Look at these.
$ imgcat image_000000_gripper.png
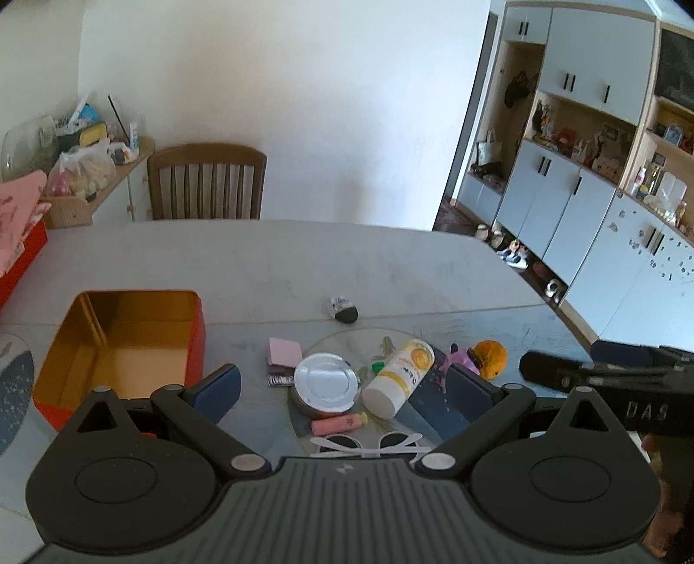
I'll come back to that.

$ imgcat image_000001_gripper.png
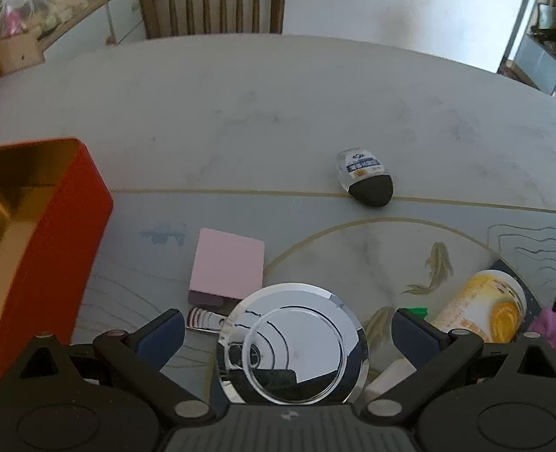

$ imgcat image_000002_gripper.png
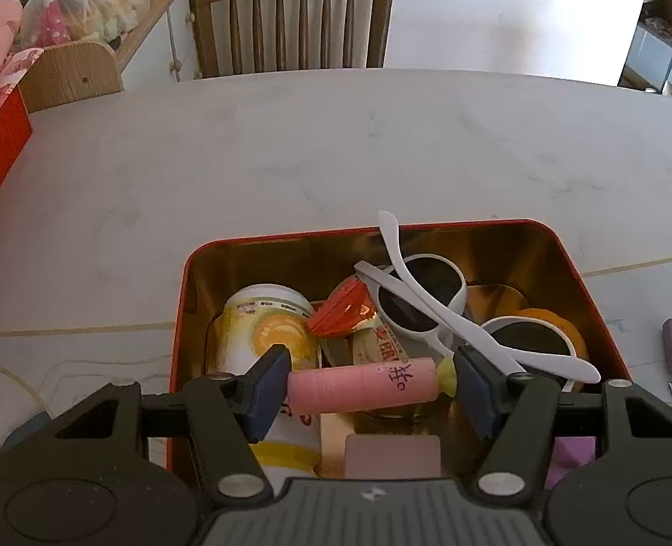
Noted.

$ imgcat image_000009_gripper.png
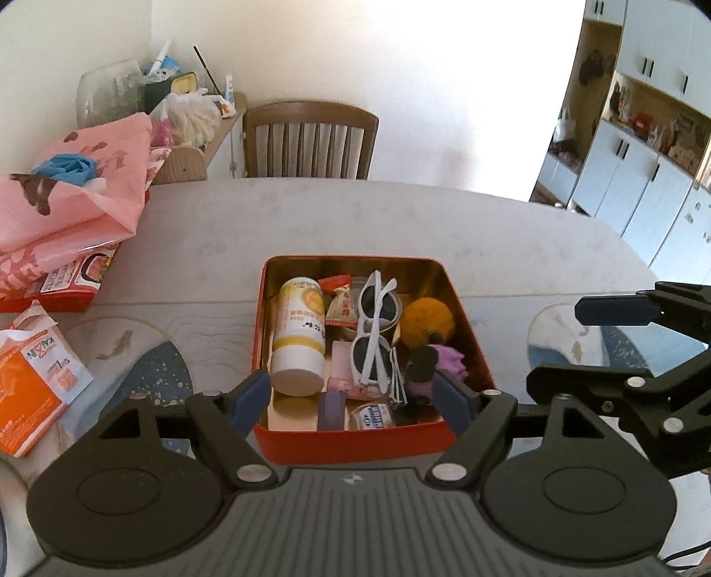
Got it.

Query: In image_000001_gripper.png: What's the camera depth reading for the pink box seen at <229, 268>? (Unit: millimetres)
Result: It's about 189 millimeters away.
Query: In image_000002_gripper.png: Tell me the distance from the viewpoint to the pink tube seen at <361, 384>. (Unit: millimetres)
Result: Roughly 143 millimeters.
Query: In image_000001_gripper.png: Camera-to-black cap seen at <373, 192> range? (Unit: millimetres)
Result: Maybe 232 millimeters.
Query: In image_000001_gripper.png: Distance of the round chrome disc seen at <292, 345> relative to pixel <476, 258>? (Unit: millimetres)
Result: 157 millimeters or so.
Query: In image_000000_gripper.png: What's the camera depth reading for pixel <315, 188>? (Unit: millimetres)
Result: It's 1308 millimeters away.
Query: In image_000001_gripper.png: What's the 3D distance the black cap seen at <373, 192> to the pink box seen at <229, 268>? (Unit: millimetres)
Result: About 117 millimeters, straight-line.
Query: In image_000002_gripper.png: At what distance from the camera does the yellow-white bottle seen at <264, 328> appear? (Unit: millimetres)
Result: 181 millimeters from the camera.
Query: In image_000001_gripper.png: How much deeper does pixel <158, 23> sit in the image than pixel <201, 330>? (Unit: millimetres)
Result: Pixel <158, 23> sits 674 millimeters further back.
